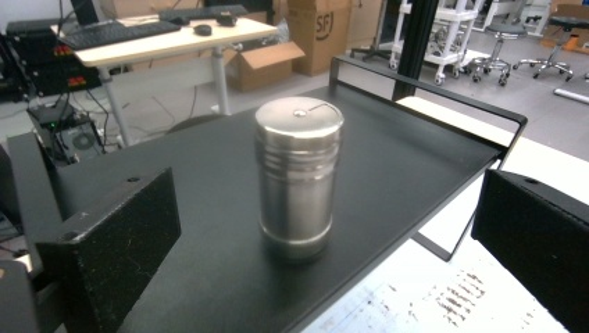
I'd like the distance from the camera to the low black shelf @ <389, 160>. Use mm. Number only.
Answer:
247
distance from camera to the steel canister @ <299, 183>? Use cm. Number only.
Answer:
13.2
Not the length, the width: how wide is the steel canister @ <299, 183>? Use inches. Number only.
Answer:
1.4
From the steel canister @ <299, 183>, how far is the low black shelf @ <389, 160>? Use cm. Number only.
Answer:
13.8
